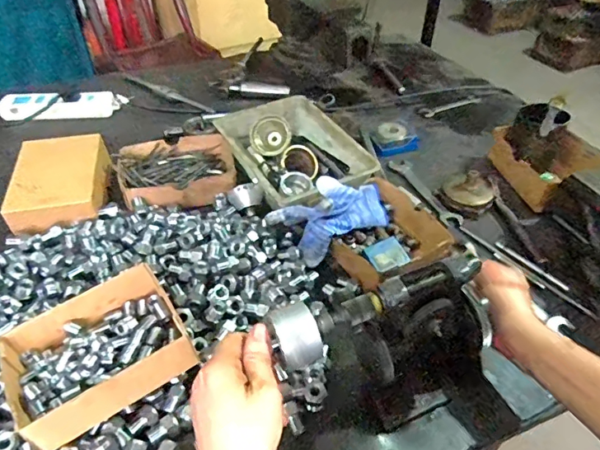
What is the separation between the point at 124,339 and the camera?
1.499 feet

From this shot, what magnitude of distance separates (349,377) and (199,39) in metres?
1.80

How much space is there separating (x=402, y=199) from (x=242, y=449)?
0.47 metres

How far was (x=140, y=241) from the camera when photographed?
0.61 meters

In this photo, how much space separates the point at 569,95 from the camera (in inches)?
98.90

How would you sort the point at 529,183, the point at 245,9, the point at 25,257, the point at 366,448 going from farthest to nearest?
the point at 245,9 > the point at 529,183 > the point at 25,257 > the point at 366,448

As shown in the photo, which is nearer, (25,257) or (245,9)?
(25,257)

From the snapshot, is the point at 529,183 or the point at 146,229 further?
the point at 529,183

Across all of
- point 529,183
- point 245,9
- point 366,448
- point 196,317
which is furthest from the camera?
point 245,9

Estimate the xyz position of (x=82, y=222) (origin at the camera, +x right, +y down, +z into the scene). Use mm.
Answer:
(-295, -3, 634)

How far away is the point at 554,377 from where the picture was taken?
0.44 metres

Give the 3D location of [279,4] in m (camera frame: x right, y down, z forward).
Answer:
(-0.047, -0.504, 1.069)

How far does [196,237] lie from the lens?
626mm

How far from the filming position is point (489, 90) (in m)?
1.00

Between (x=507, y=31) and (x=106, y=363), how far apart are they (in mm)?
2570

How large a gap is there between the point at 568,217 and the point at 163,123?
725 mm

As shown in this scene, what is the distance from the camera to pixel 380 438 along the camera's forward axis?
47.1 centimetres

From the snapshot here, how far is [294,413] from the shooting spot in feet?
1.52

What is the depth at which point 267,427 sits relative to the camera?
0.981ft

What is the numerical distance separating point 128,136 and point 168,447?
657mm

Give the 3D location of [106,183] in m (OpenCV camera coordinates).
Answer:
(-0.301, -0.065, 0.726)

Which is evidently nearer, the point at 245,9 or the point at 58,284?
the point at 58,284

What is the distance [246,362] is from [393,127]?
24.61 inches
